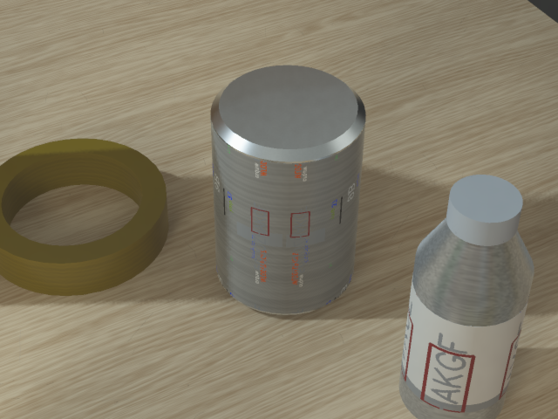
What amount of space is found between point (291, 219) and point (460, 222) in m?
0.10

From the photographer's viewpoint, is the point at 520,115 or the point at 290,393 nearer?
the point at 290,393

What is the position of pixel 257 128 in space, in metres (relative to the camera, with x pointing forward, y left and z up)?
(0.522, 0.010, 0.037)

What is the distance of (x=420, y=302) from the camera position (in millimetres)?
492

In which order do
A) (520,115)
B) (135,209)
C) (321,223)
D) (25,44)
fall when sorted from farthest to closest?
1. (25,44)
2. (520,115)
3. (135,209)
4. (321,223)

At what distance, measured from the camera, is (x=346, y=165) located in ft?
1.73

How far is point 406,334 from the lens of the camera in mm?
521

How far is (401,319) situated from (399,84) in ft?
0.68

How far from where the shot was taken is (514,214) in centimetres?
45.9

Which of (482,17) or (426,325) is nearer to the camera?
(426,325)

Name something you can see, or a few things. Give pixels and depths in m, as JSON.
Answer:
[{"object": "bottle", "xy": [466, 305], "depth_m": 0.473}, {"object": "can", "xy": [286, 187], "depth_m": 0.521}]

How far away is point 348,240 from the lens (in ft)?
1.86

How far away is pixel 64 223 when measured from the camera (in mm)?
634

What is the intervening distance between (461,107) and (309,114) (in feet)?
0.70

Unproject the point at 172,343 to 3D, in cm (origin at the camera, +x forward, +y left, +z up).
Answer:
(57.0, 5.4, -6.7)

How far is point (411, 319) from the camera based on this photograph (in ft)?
1.66

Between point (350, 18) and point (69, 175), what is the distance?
0.817 ft

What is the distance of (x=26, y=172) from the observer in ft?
2.08
